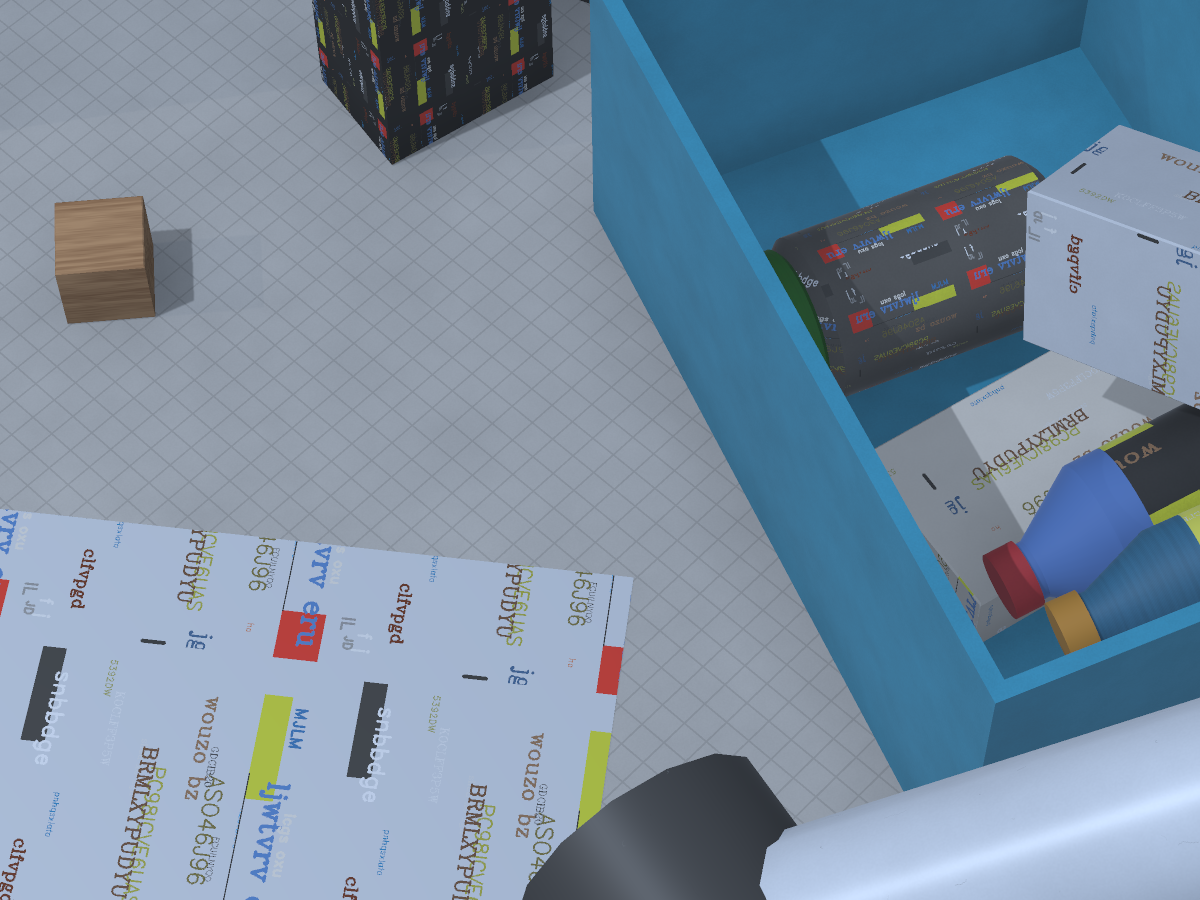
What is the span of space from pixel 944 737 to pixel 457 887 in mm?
217

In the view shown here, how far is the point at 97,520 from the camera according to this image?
1482 millimetres

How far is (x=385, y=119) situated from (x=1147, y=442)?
1.314 ft

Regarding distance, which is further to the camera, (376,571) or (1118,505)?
(376,571)

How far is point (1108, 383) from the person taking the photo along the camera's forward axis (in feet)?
4.811

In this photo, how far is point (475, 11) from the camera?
153.1 centimetres

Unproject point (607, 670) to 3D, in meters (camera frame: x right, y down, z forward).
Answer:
(0.003, 0.095, 1.440)

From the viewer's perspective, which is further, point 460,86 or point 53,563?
point 460,86

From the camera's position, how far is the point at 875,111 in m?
1.586

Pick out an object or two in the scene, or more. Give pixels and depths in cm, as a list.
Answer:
- bottle (1100, 510): 136.3 cm
- block (104, 259): 150.7 cm

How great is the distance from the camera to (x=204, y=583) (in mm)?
1464

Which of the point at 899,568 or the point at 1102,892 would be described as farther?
the point at 899,568

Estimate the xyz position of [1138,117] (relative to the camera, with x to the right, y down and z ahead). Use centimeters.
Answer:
(25.4, -15.7, 157.6)

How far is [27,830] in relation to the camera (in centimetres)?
140.3

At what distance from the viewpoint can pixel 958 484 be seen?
1440 millimetres

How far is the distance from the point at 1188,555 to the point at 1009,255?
7.93 inches

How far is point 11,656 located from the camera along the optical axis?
144.6 centimetres

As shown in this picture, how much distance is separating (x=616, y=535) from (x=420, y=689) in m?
0.114
